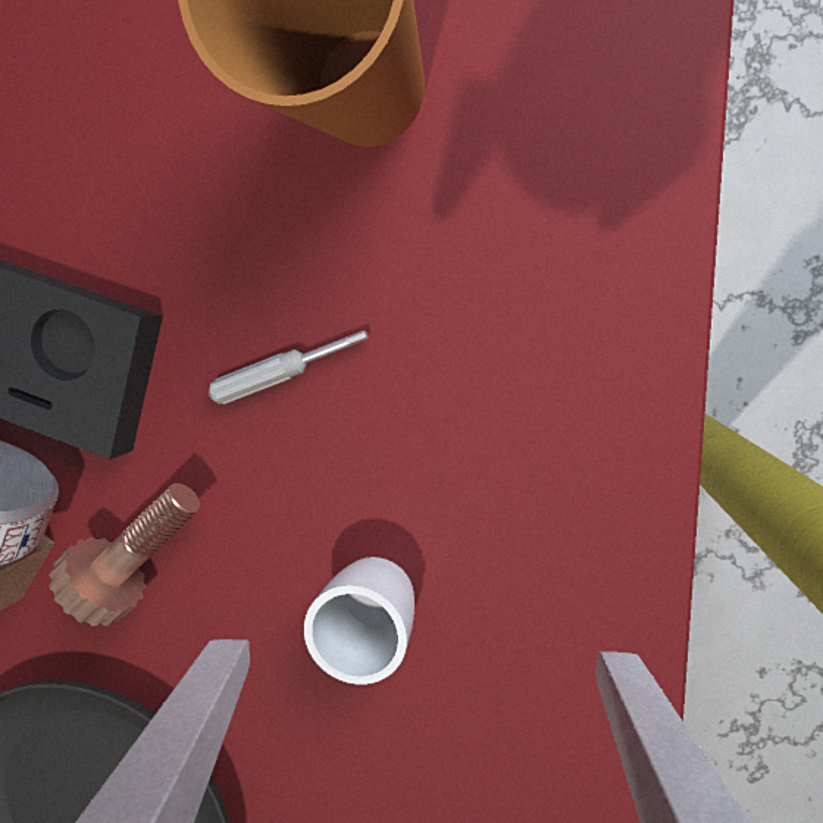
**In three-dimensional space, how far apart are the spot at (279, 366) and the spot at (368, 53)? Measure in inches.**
6

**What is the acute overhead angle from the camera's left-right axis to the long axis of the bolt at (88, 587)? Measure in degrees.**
43

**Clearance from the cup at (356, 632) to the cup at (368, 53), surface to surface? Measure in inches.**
8

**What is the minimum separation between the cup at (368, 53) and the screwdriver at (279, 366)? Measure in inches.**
3

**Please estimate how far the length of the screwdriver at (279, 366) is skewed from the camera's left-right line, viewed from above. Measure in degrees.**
21

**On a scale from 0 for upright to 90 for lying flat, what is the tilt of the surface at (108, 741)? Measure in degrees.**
90

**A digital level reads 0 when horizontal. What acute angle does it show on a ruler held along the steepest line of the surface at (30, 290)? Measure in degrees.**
0

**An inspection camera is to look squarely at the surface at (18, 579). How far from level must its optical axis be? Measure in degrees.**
0

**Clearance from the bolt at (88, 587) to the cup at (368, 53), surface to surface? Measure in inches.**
7

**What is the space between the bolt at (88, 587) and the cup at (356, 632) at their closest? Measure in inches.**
3

